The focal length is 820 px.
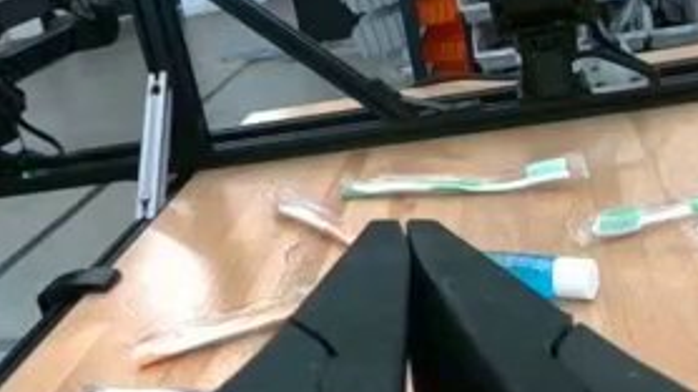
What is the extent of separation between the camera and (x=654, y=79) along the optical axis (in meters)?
0.722

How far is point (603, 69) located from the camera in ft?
2.476

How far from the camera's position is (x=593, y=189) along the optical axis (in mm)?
594

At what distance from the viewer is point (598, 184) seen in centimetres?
60.1

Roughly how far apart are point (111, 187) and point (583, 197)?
0.481m

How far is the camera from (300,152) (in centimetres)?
79.4

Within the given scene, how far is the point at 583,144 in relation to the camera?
2.224 feet

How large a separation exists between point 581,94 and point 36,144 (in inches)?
23.95

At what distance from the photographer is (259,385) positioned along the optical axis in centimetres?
6.4

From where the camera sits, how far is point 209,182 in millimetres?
784

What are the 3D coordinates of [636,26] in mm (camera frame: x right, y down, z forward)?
(783, -465, 2213)

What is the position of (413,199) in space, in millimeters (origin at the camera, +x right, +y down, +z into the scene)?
(49, 2, 647)

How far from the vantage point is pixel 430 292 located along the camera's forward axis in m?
0.087

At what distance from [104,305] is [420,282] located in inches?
20.90

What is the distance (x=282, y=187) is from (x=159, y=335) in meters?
0.227

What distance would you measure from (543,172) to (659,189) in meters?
0.086

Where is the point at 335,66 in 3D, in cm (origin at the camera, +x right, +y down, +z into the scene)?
(-1.4, -12.3, 76.2)
